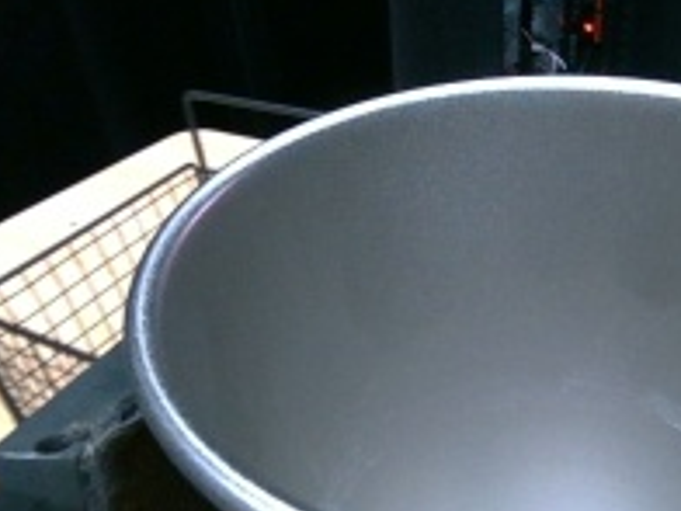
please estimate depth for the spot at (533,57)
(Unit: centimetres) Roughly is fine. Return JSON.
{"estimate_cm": 180}

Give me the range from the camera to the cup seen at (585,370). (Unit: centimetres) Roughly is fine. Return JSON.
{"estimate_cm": 12}

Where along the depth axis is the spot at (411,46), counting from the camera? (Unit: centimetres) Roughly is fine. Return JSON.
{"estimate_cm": 151}

